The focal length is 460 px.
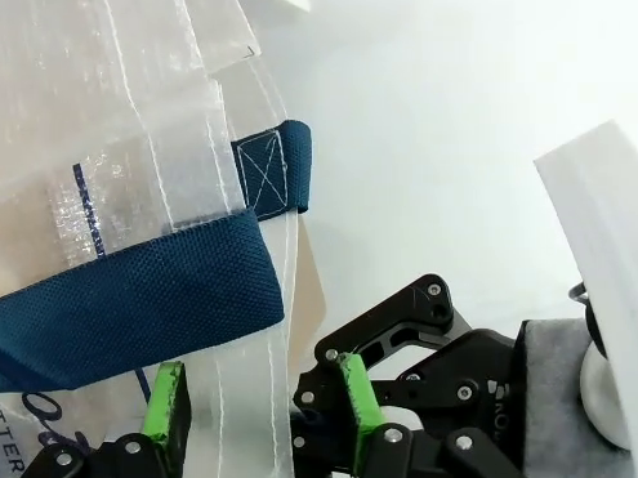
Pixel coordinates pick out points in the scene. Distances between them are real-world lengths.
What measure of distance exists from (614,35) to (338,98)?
0.76 metres

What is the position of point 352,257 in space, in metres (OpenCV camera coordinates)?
(0.089, 0.047, 1.228)

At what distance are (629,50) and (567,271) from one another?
61.4 centimetres

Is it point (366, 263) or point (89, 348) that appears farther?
point (366, 263)

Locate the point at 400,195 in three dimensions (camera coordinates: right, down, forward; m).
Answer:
(0.205, -0.112, 1.163)

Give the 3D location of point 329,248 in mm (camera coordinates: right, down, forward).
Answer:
(28, 24, 1242)

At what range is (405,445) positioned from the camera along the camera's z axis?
0.10 meters

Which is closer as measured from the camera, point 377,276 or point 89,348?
point 89,348

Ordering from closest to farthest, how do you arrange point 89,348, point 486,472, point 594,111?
1. point 486,472
2. point 89,348
3. point 594,111

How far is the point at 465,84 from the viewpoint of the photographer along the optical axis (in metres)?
1.07

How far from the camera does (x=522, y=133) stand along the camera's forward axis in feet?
3.51

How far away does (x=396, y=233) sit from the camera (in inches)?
46.63

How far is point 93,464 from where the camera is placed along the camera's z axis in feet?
0.30

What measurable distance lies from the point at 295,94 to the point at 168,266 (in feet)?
3.70

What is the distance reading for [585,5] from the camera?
3.153ft

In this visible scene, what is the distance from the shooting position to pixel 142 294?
4.71 inches

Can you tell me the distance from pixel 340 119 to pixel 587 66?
65.6 cm

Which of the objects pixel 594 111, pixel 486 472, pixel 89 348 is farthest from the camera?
pixel 594 111

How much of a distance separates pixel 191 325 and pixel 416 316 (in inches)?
3.64

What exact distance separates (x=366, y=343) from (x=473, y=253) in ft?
3.42

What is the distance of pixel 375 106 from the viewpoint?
1.13 m

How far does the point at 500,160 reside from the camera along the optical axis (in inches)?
43.08

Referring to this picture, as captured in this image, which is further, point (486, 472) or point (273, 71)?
point (273, 71)
